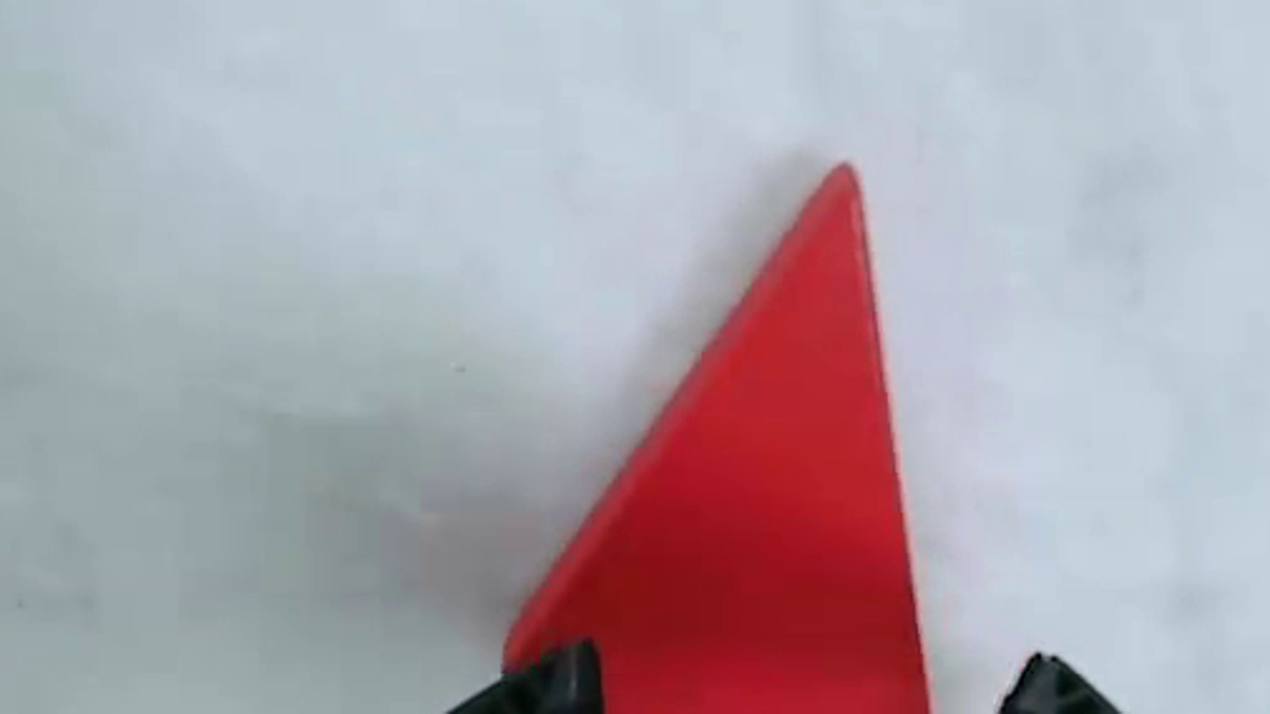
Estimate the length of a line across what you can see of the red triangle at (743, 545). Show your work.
Actual size ≈ 4.0 cm
Opposite edges: (549, 572), (903, 524)
Size in the image = √((903 − 549)² + (572 − 524)²) = 357 px
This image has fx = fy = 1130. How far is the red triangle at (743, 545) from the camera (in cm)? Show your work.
Depth = focal length × actual size ÷ size in the image = 1130 × 4.0 ÷ 357 = 12.7 cm
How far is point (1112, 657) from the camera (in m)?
0.143
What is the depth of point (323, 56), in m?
0.107
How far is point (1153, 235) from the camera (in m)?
0.115
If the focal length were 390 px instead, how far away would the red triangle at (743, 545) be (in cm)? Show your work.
Depth = focal length × actual size ÷ size in the image = 390 × 4.0 ÷ 357 = 4.4 cm
